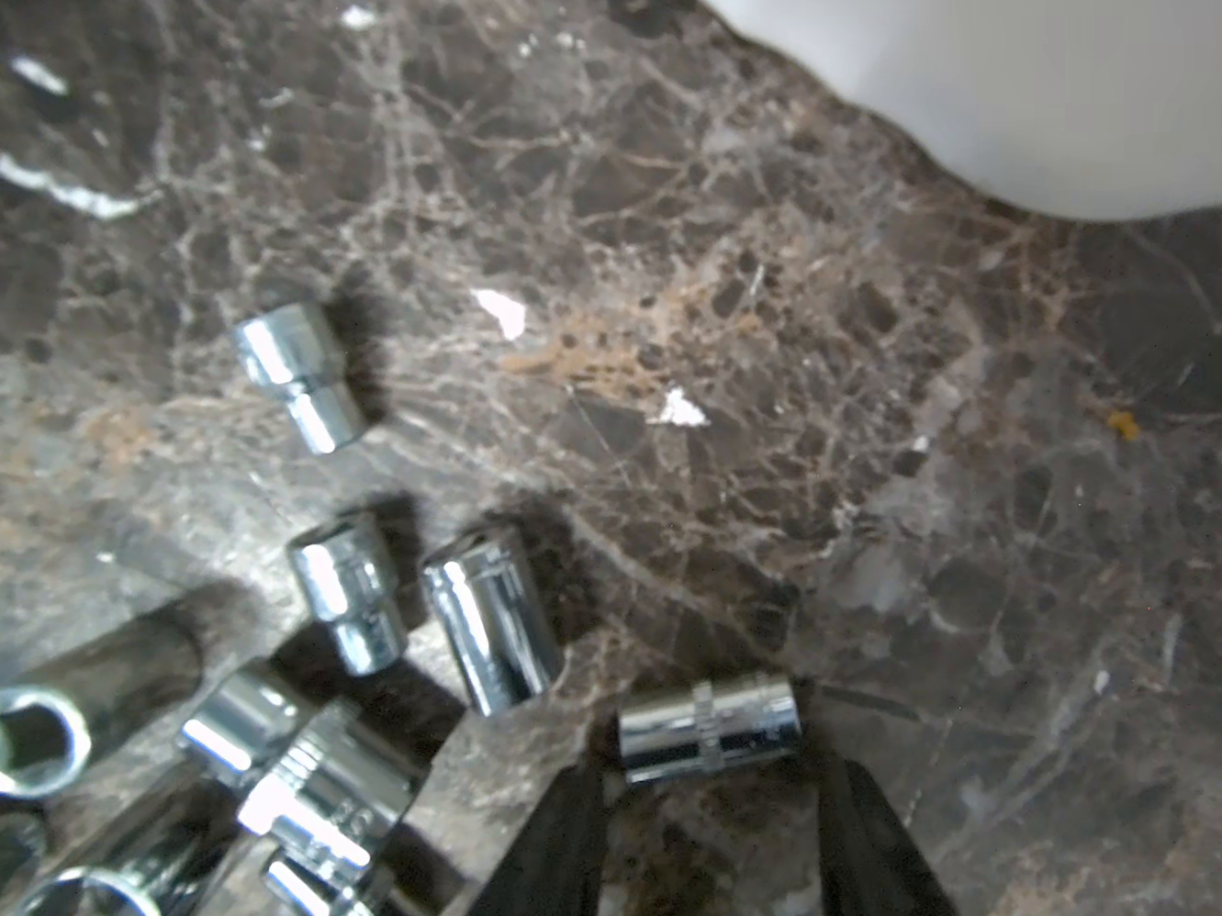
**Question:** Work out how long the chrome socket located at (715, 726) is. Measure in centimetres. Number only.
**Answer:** 2.7

